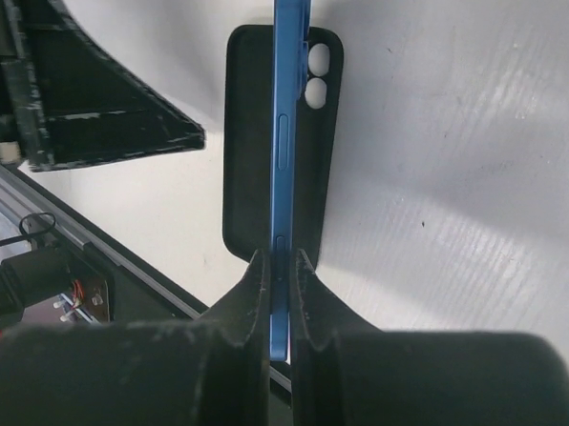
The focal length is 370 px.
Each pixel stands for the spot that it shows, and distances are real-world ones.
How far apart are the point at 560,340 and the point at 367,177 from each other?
0.117 m

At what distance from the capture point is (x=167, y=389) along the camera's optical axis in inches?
1.21

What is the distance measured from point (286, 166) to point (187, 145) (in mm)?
110

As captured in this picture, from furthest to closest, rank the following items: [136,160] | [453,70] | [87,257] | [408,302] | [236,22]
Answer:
1. [87,257]
2. [136,160]
3. [236,22]
4. [408,302]
5. [453,70]

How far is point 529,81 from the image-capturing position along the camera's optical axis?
0.149 metres

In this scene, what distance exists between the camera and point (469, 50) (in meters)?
0.159

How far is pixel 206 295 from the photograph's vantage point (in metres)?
0.320

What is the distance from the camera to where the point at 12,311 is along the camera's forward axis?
1.294 feet

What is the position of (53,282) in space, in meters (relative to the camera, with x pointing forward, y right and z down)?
(0.438, -0.273, 0.083)

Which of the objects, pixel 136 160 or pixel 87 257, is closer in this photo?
pixel 136 160

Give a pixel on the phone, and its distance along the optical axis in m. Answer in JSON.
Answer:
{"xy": [286, 122], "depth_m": 0.117}

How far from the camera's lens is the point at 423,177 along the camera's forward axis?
18.5cm

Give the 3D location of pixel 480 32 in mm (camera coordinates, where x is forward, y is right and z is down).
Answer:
(154, 82, -76)

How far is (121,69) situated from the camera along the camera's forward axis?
0.613 feet

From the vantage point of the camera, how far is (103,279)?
412 mm

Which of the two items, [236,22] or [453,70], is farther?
[236,22]

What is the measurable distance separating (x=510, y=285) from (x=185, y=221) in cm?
23.4

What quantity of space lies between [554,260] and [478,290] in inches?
1.40
